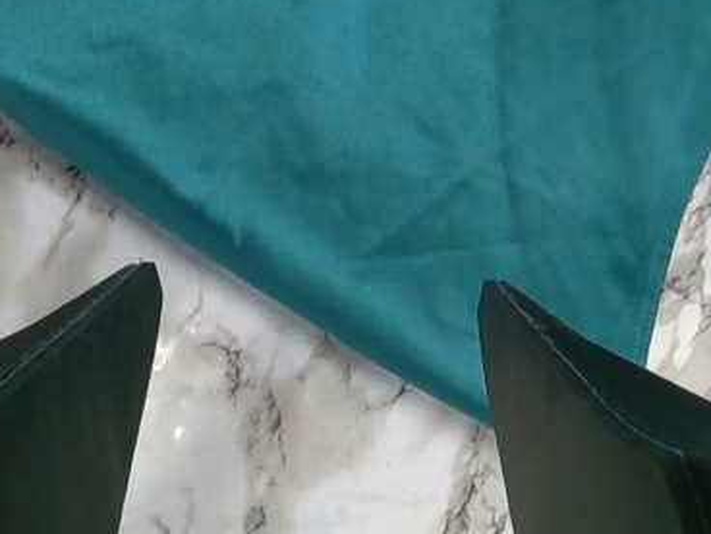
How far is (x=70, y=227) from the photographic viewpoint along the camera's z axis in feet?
0.65

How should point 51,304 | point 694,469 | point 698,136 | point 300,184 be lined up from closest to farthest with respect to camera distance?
point 694,469 → point 51,304 → point 300,184 → point 698,136

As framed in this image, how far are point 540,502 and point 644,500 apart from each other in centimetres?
3.7

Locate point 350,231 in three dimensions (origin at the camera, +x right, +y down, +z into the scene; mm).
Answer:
(-2, -11, 234)

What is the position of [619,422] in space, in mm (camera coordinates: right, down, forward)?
(27, 16, 80)

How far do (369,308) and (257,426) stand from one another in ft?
0.16

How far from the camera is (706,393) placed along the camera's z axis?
329 millimetres

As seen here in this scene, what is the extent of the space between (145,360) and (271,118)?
0.10 m

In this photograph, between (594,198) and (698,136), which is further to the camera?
(698,136)

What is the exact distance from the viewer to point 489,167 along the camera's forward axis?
0.26 metres

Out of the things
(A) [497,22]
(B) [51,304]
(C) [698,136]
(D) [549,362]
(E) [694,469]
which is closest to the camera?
(E) [694,469]

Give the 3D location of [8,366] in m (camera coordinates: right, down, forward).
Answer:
(-0.044, 0.013, 0.096)

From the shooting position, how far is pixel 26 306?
0.20m

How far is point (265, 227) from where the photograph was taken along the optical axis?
0.22 m

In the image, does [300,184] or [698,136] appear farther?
[698,136]

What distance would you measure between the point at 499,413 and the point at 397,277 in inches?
4.53

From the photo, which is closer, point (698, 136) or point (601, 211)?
point (601, 211)

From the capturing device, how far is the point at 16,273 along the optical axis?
0.635ft

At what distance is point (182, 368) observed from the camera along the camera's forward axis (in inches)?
8.60

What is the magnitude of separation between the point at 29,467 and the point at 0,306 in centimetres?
11.4

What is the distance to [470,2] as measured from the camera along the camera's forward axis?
0.795 ft

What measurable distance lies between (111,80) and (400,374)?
0.13m

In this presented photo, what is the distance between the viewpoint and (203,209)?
0.691 ft
